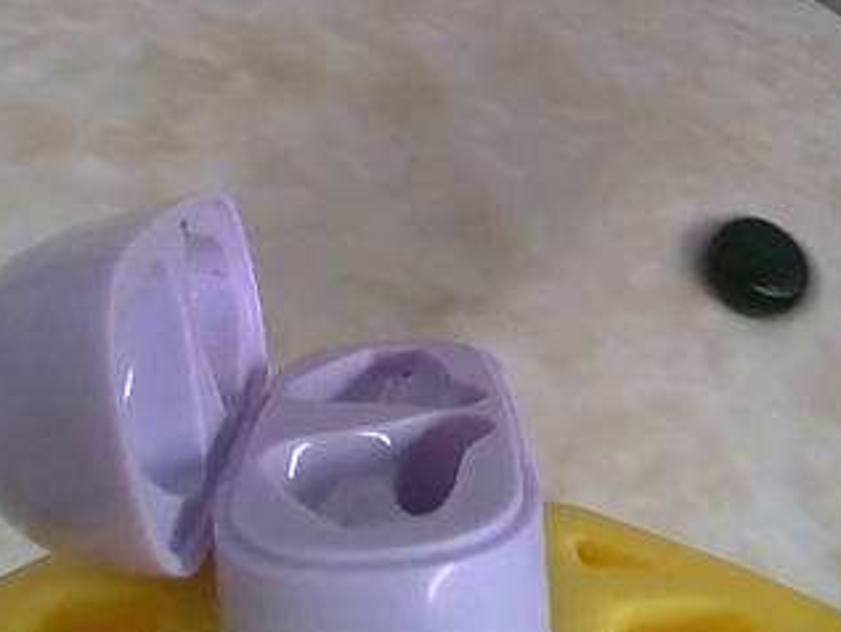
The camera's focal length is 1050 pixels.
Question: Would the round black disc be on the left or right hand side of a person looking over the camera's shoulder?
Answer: Right

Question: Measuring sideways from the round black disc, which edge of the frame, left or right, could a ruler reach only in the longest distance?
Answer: Left

